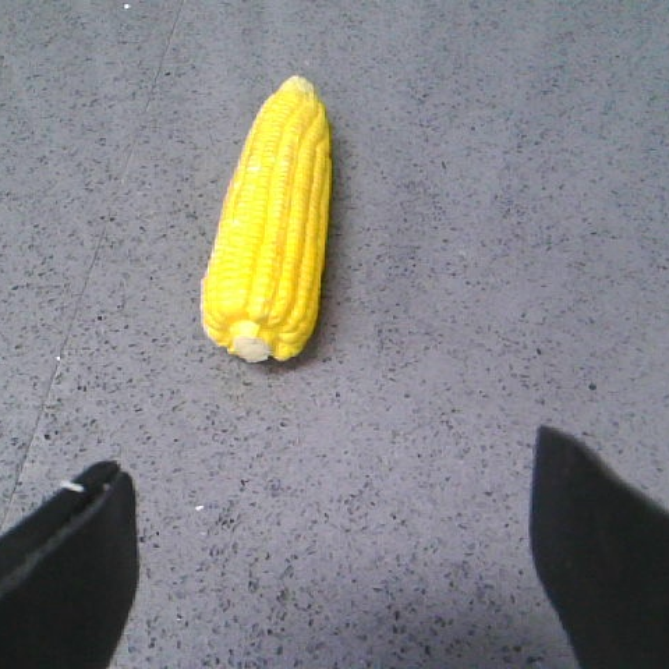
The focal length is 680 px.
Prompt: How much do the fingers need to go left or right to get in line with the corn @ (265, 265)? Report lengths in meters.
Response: 0.029 m left.

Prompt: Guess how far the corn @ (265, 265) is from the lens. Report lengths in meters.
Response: Approximately 0.283 m.

